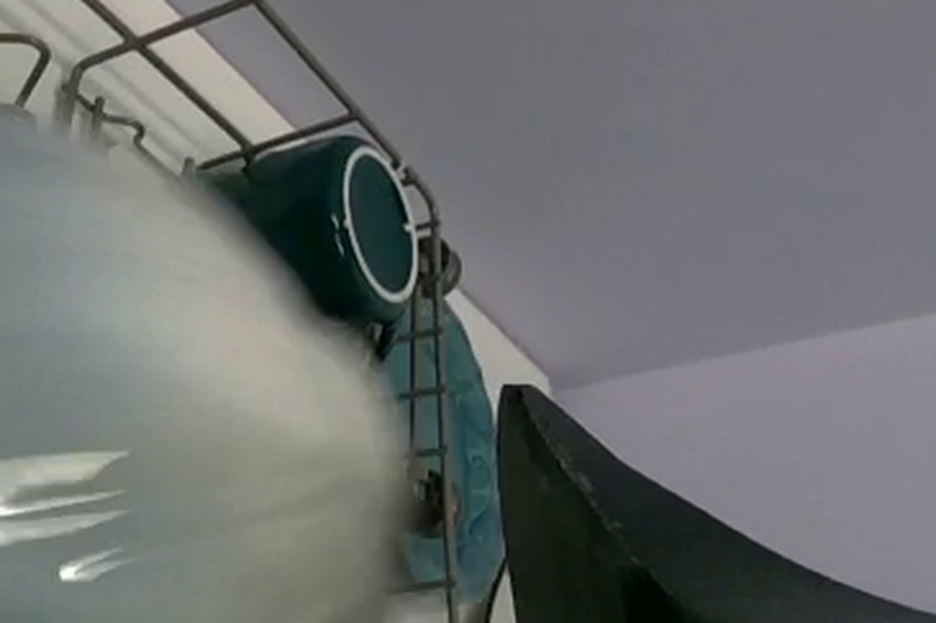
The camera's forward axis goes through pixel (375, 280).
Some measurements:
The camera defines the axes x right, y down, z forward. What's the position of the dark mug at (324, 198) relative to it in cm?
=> (-2.1, -3.3, 40.6)
